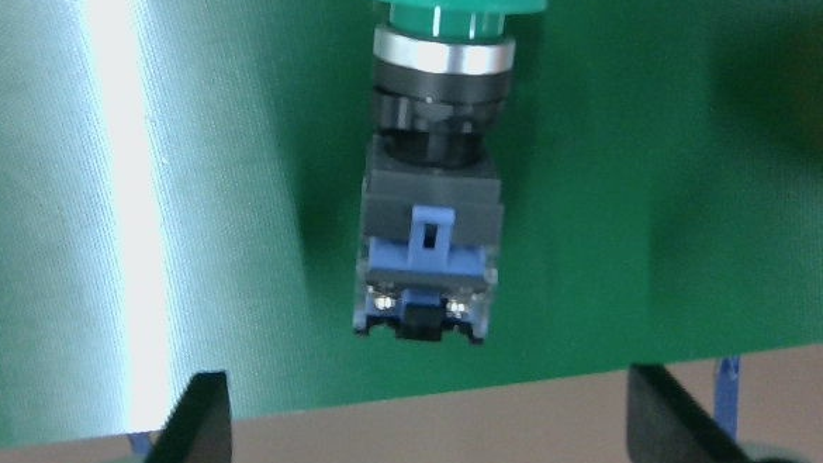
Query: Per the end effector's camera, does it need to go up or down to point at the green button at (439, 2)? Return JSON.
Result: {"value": "up"}
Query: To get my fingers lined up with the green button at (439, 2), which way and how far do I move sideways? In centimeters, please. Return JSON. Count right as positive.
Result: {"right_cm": 0.1}
